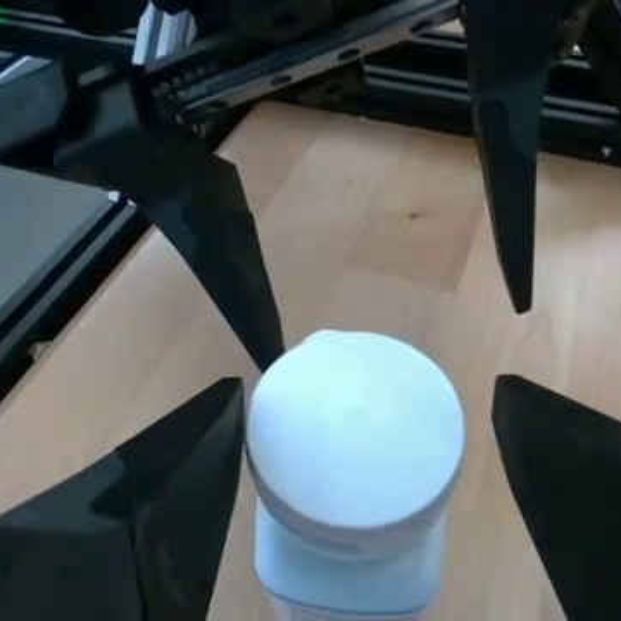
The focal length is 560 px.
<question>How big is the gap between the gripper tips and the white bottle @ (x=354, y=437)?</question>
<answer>1.3 centimetres</answer>
